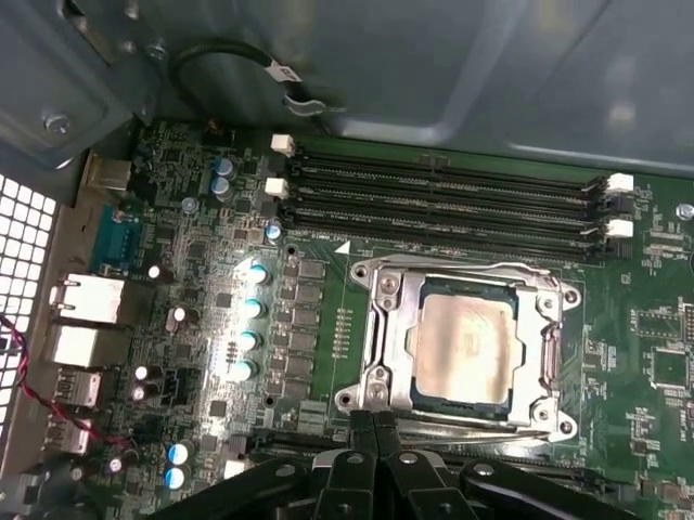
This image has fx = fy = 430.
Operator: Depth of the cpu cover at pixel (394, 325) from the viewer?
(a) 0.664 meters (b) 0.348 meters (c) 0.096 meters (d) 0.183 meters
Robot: d
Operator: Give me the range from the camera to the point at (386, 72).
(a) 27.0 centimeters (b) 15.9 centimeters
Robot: b
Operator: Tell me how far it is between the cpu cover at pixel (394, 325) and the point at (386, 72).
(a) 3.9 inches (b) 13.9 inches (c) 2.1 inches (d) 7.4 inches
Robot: a
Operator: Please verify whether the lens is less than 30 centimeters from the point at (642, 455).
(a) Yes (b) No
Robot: a
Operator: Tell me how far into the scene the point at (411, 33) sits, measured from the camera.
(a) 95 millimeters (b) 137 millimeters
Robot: b
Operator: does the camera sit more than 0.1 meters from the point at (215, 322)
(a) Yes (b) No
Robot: a
